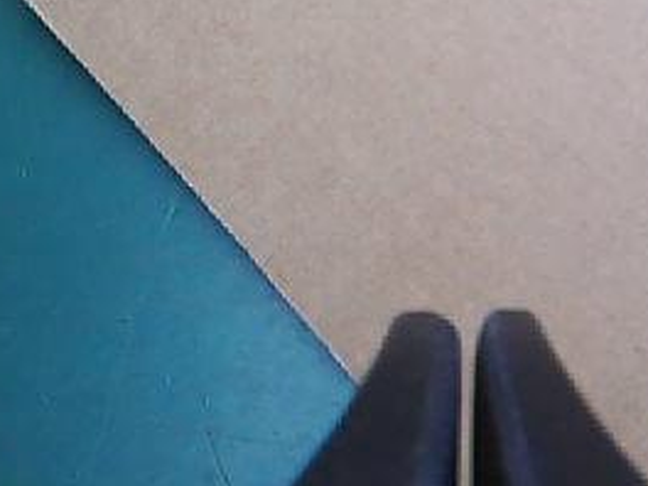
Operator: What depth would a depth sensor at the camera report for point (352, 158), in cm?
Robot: 25
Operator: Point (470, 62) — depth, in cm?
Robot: 25
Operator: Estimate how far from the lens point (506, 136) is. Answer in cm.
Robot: 25
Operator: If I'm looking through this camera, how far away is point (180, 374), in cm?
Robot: 24
